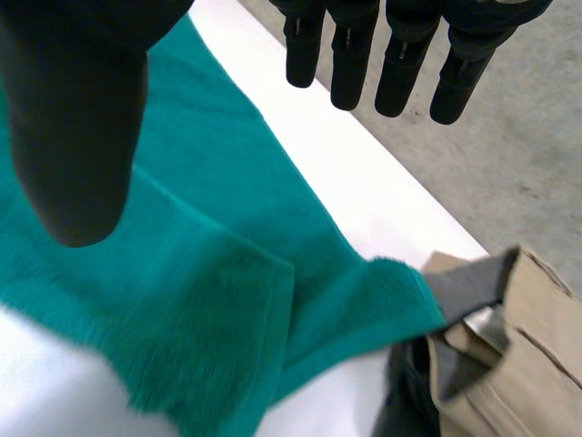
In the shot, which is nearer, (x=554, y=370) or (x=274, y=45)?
(x=554, y=370)

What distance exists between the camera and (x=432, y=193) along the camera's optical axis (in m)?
0.616

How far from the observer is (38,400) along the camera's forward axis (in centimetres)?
16.8

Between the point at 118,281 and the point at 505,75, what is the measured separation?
1.841ft

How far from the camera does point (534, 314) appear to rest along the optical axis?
25.3cm

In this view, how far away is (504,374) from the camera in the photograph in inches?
6.93

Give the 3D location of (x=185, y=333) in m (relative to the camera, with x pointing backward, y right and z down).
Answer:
(-0.223, -0.064, 0.074)

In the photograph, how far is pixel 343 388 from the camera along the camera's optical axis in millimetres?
263

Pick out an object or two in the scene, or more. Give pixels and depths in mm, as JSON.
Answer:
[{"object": "towel", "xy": [200, 300], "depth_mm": 243}]

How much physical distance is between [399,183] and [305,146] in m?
0.188

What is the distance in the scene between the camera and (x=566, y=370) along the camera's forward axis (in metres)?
0.204

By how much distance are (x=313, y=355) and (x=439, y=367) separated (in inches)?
3.45

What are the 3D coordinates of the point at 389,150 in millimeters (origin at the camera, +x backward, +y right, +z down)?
(-636, 181, -115)

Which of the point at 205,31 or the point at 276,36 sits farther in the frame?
the point at 276,36

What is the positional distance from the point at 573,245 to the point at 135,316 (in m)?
0.596

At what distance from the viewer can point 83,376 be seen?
18.3 centimetres

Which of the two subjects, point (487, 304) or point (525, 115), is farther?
point (525, 115)

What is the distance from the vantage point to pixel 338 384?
263 mm
